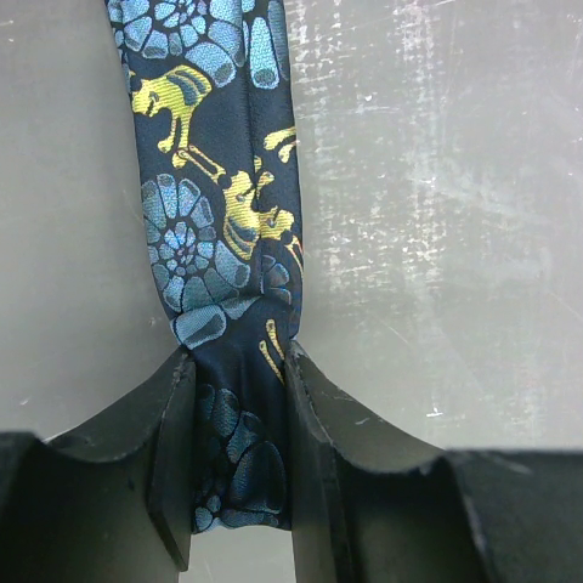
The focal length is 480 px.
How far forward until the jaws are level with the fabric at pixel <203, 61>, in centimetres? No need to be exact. 5 centimetres.
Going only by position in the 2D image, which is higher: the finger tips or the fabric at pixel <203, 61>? The fabric at pixel <203, 61>.
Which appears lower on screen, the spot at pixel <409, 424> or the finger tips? The spot at pixel <409, 424>.
